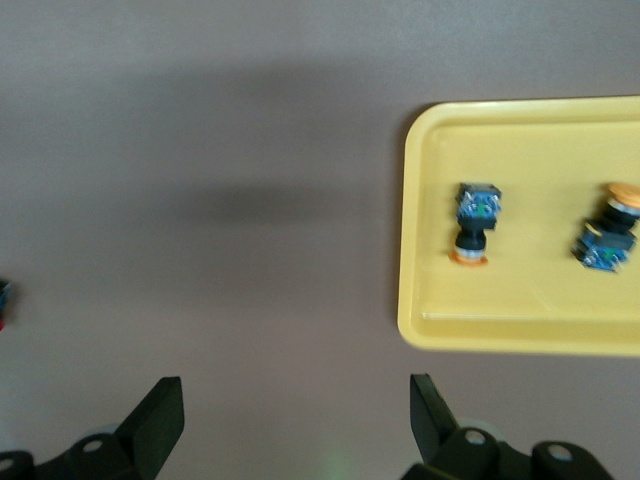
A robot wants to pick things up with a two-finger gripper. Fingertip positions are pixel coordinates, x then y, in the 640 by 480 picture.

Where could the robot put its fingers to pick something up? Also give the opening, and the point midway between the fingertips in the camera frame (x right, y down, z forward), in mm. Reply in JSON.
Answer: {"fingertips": [[442, 221], [499, 223]], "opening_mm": 55, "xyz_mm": [149, -19, 387]}

